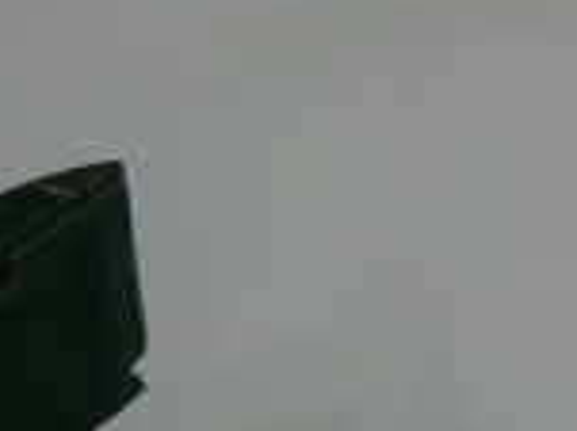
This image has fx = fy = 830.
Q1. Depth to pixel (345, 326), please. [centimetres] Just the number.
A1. 21.5

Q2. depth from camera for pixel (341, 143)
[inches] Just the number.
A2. 10.7

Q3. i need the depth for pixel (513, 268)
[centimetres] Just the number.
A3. 21.9

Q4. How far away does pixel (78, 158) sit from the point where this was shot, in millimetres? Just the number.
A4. 283

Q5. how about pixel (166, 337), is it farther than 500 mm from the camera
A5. no

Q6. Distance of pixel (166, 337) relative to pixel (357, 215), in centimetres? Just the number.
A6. 6.3

